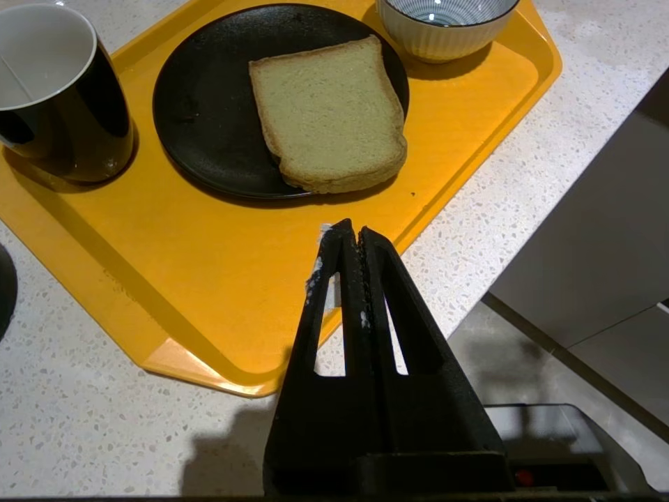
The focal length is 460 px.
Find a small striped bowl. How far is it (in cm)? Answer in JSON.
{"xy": [442, 28], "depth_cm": 33.2}
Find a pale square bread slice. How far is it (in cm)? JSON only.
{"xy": [330, 112], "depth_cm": 34.1}
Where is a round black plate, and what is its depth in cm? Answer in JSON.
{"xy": [203, 98], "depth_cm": 36.8}
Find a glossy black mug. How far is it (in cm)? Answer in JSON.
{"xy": [30, 79], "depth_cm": 31.4}
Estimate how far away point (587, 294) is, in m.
0.850
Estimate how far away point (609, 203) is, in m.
0.672
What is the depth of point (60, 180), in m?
0.343
